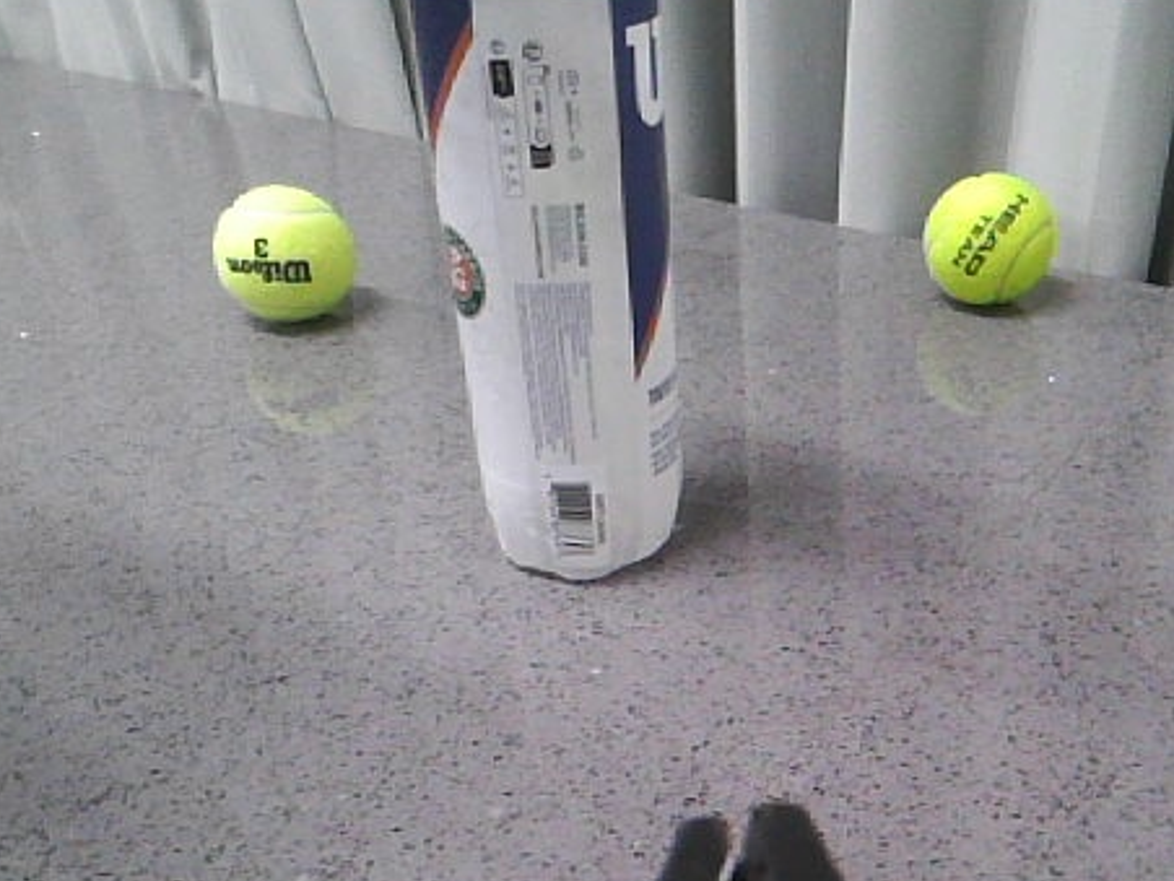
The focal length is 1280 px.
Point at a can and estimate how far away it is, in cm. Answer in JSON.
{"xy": [536, 58], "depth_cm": 35.7}
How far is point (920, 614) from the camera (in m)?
0.45
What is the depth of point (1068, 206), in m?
0.70
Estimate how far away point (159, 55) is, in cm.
108.4
